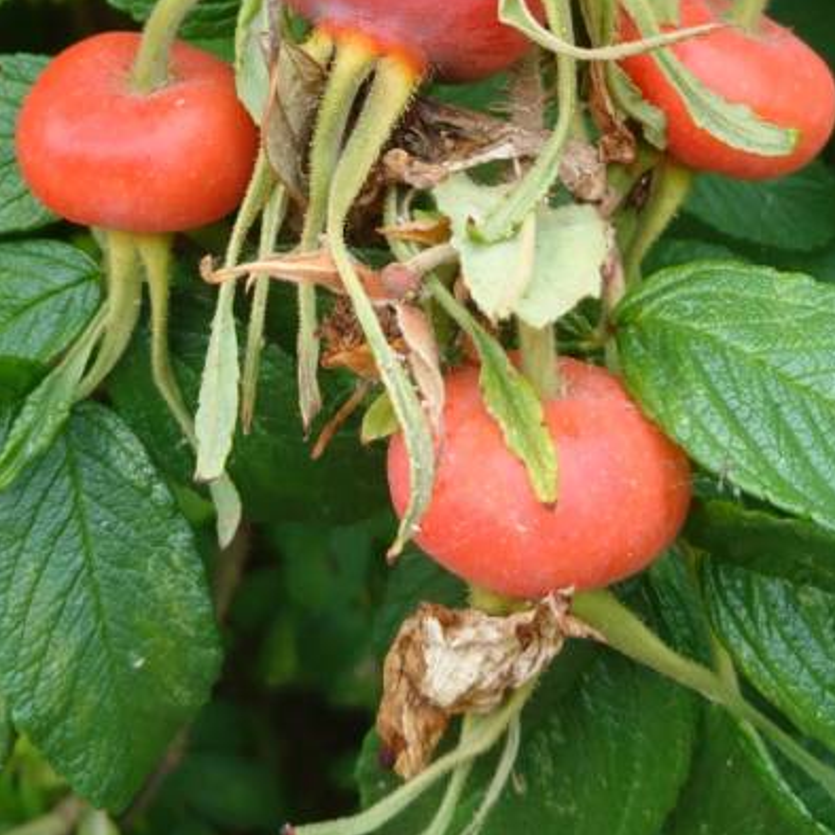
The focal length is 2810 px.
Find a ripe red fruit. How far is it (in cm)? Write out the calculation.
Position in the image: (590, 490)
Edges: (393, 501), (689, 482)
Apparent size = √((689 − 393)² + (501 − 482)²) = 297 px
Physical size ≈ 2.3 cm
Distance from the camera = focal length × physical size ÷ apparent size = 2810 × 2.3 ÷ 297 = 21.8 cm
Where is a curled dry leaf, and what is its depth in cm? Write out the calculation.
Position in the image: (460, 670)
Edges: (376, 727), (569, 598)
Apparent size = √((569 − 376)² + (727 − 598)²) = 232 px
Physical size ≈ 1.9 cm
Distance from the camera = focal length × physical size ÷ apparent size = 2810 × 1.9 ÷ 232 = 23.0 cm
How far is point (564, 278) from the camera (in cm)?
22.3
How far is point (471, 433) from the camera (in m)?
0.222
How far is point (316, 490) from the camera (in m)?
0.268
